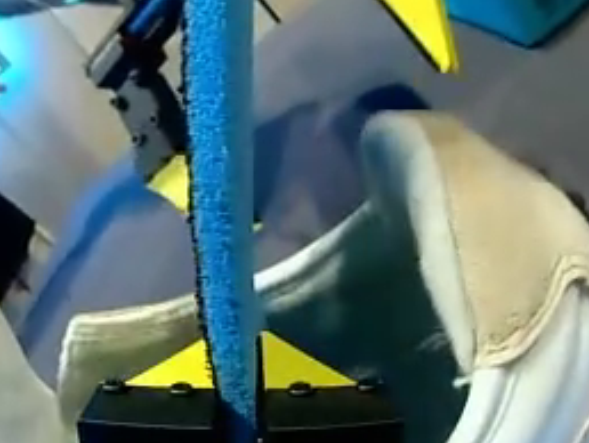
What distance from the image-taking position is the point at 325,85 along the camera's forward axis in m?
0.457

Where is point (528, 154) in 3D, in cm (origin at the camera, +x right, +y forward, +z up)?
(12.1, 22.5, 3.1)

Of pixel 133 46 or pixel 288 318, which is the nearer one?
pixel 288 318

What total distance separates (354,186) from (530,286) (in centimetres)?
23.9

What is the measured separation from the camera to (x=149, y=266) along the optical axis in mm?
431

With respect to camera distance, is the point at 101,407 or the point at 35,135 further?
the point at 35,135

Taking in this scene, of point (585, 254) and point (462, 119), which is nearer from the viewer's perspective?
point (585, 254)

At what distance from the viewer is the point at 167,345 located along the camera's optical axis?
0.432 ft

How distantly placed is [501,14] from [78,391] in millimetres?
319

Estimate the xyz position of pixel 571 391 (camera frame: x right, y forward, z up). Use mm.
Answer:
(52, 75, -33)

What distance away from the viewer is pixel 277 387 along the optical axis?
9.0cm

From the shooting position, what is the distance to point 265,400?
86 millimetres

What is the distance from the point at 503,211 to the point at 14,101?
7.151ft

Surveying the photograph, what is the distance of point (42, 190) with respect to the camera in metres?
2.017

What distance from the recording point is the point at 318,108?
0.433 m

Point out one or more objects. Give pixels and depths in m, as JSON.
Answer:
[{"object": "shoe", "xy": [498, 263], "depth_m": 0.067}, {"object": "insole", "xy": [220, 33], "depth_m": 0.066}]

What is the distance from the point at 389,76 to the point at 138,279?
0.287m

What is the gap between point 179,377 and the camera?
94mm
